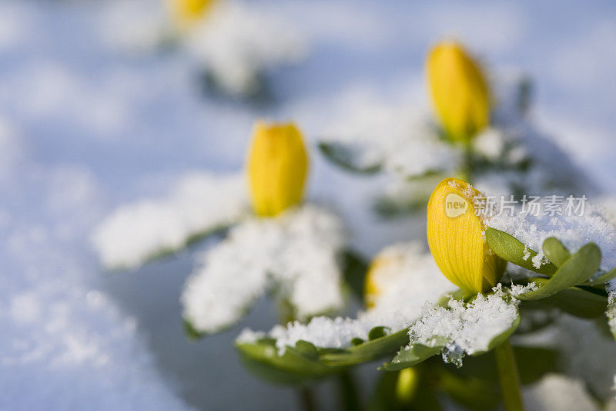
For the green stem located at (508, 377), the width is 0.003 m.
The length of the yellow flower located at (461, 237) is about 0.020 m.
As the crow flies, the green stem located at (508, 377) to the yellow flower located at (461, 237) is 0.030 m.
